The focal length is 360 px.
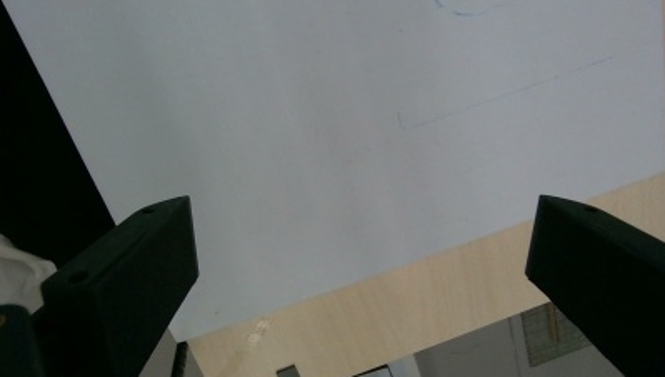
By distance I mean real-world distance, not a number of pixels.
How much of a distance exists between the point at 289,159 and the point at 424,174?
139 millimetres

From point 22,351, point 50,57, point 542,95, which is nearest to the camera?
point 22,351

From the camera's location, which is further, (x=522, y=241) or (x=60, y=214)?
(x=60, y=214)

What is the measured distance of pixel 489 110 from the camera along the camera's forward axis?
368 millimetres

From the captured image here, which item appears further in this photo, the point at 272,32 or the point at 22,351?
the point at 272,32

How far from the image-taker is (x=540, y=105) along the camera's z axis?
376mm

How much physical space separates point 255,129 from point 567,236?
286 mm

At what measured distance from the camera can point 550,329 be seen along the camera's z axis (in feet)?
4.94

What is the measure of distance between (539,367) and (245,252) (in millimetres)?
1692

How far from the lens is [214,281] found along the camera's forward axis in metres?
0.36

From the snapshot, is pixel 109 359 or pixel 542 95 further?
pixel 542 95

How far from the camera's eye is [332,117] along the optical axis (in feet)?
1.13

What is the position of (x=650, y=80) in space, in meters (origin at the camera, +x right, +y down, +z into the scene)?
(0.341, -0.115, 0.391)

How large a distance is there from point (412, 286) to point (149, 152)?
30.9 cm

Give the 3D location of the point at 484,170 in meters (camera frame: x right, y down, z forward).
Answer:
(0.160, -0.018, 0.384)

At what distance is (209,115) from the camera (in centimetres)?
32.5

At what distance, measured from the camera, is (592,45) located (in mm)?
370

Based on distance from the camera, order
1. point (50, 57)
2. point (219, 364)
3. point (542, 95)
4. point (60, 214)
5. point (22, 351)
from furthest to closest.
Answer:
point (60, 214) > point (219, 364) > point (542, 95) > point (50, 57) > point (22, 351)

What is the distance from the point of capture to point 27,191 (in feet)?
1.45

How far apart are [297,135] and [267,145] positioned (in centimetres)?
3.0

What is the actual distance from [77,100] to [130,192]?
0.09 meters

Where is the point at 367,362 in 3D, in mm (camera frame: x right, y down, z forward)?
(42, 210, 435)

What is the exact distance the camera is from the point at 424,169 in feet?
1.22
